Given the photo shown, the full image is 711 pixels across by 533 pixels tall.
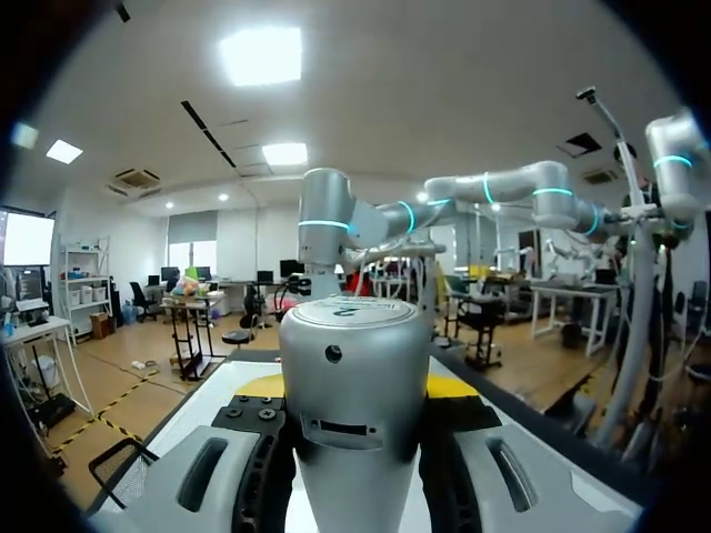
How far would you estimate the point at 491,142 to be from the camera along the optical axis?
2380 millimetres

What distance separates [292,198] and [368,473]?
194.40 inches

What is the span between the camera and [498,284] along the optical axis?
2.784 m

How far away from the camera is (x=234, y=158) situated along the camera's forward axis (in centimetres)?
271.8

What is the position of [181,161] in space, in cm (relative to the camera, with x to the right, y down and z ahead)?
(-257.5, -162.6, 235.1)

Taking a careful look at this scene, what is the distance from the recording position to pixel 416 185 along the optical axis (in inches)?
168.33

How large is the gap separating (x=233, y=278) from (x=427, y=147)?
4227 mm

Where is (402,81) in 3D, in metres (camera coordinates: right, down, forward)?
(0.366, -1.694, 1.525)

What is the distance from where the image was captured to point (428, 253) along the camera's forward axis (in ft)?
6.566

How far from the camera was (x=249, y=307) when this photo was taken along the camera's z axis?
3577 mm

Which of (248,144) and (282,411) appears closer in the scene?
(282,411)

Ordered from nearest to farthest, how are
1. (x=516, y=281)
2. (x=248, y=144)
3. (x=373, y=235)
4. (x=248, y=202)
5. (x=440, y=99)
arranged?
(x=373, y=235) → (x=440, y=99) → (x=248, y=144) → (x=516, y=281) → (x=248, y=202)

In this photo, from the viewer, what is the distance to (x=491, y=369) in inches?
77.90

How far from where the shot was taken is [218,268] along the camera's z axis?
14.052 feet

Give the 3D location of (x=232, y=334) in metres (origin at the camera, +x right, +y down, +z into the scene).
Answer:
(-1.177, 0.554, 1.885)

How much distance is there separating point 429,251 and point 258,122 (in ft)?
7.428

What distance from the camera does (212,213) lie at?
13.951ft

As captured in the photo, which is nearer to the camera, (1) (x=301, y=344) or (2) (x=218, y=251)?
(1) (x=301, y=344)

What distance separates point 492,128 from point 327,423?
307.3 centimetres

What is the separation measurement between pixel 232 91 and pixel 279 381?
7.914 feet

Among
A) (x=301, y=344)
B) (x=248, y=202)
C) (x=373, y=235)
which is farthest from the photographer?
(x=248, y=202)

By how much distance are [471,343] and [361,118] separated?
2.886m

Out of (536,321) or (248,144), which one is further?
(536,321)
